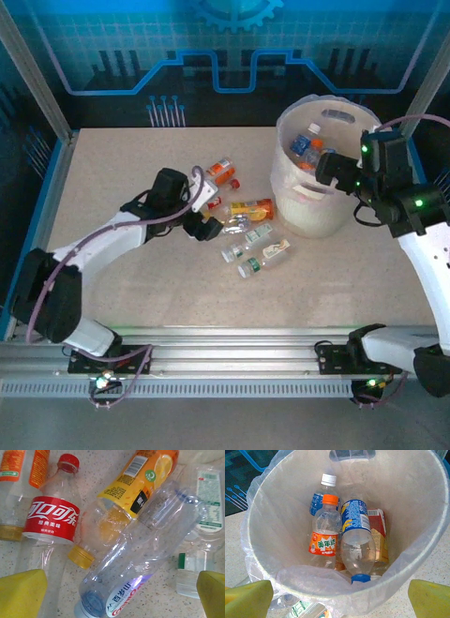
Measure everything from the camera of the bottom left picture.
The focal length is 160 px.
Q: Depth to the orange juice bottle at (127, 492), please.
A. 7.4 inches B. 4.3 inches
A: A
Q: how much do we shift the wrist sideways to center the fingers on the red-labelled cola bottle at (52, 518)
A. right by 3.1 inches B. left by 3.1 inches
A: B
Q: In the eye-in-hand camera, how far vertically is the orange juice bottle at (127, 492) from the gripper's approach line?
A: up by 0.7 inches
